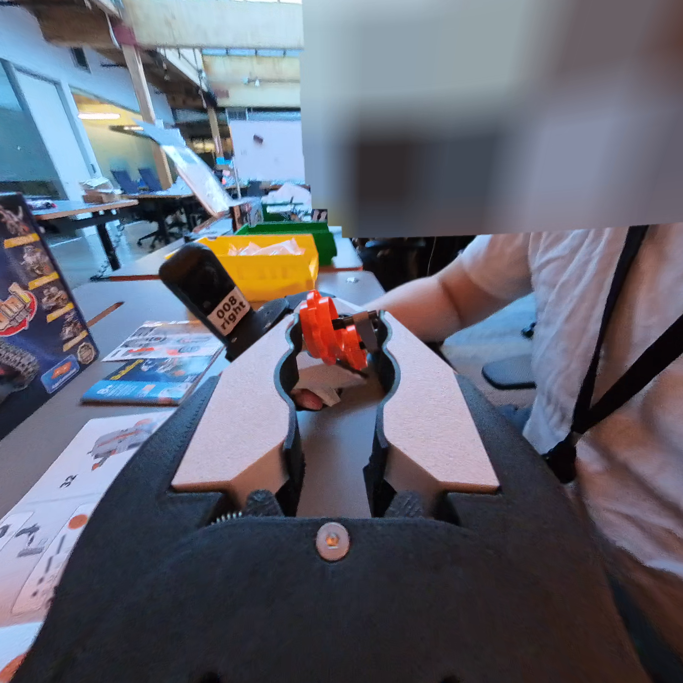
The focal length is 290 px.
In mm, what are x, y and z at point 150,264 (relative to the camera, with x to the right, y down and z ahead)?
(-609, -245, 915)

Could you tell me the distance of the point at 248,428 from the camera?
0.076 metres

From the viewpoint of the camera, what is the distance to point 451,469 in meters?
0.065

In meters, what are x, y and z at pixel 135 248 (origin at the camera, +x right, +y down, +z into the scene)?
(-2.907, -1.307, 4.041)

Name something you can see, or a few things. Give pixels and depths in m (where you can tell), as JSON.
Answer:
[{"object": "dark kit box", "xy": [33, 314], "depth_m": 0.335}, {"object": "yellow bin", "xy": [273, 266], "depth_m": 0.578}, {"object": "white shirt", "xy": [591, 332], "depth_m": 0.247}, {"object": "grey table", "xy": [148, 295], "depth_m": 0.664}, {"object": "green bin", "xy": [295, 229]}, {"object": "open page", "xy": [74, 480], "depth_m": 0.256}]

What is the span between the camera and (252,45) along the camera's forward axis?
472.5 cm

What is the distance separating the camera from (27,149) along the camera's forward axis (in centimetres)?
425.6

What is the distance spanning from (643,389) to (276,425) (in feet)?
0.890

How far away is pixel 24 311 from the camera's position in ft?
1.064

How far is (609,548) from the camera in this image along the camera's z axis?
23.3 cm

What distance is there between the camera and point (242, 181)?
3614mm

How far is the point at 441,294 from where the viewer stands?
419mm

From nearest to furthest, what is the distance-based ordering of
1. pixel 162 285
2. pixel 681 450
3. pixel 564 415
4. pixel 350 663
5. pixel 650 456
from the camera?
pixel 350 663 < pixel 681 450 < pixel 650 456 < pixel 564 415 < pixel 162 285

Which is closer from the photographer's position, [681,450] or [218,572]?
[218,572]

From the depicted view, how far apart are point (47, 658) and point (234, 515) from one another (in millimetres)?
31

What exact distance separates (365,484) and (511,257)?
0.317m

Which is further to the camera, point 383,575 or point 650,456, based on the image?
point 650,456

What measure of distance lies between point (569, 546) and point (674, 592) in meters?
0.265
